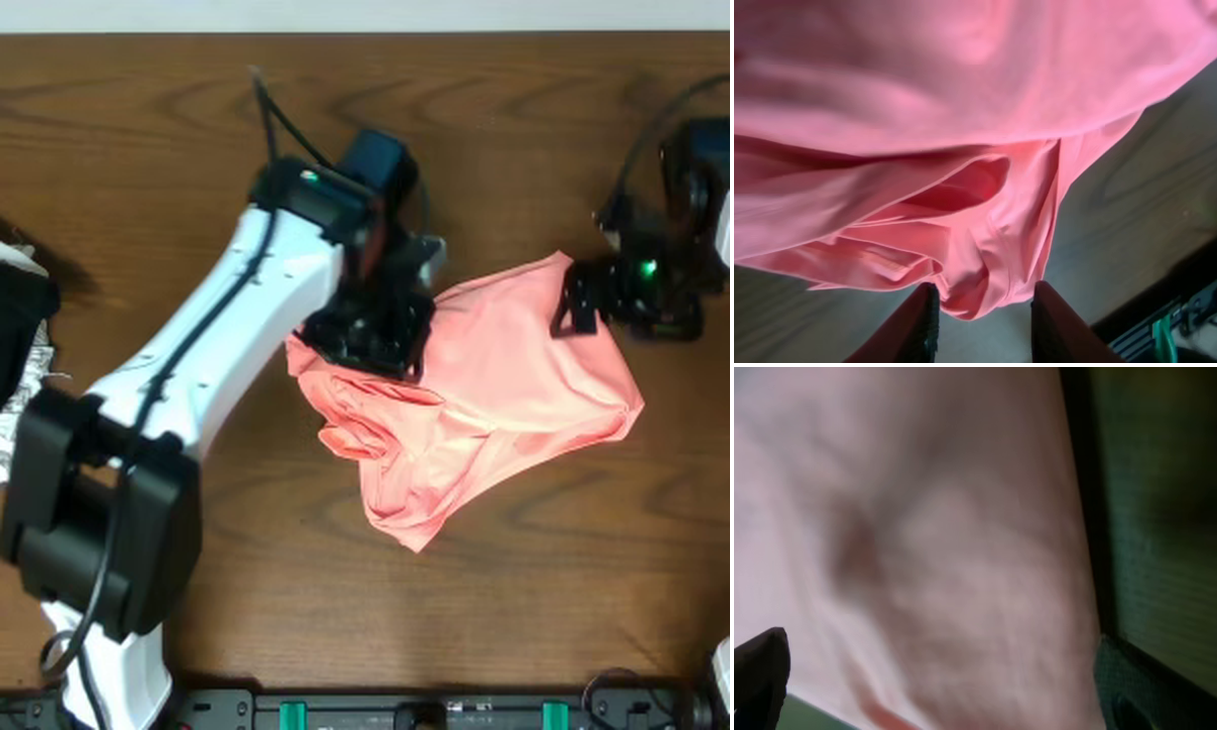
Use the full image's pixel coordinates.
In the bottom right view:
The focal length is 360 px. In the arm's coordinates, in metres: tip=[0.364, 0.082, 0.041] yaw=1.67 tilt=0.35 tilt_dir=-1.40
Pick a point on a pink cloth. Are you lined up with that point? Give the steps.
Pink cloth: at (902, 529)
Where the gripper would land: (981, 580)
Gap right in the image ≈ -0.030 m
Gap up in the image ≈ 0.015 m
Image right, in the arm's axes = (cos(yaw), sin(yaw)) = (cos(1.67), sin(1.67)) = (-0.099, 0.995)
Image up, in the arm's axes = (-sin(yaw), cos(yaw)) = (-0.995, -0.099)
Move = gap right · image right + gap up · image up = -0.030 · (-0.099, 0.995) + 0.015 · (-0.995, -0.099) = (-0.012, -0.031) m
Goal = tip + move = (0.364, 0.082) + (-0.012, -0.031) = (0.352, 0.051) m
Length of the move = √((-0.012)² + (-0.031)²) = 0.033 m
Lined up (within 0.02 m)? 0.033 ≥ 0.02, so no
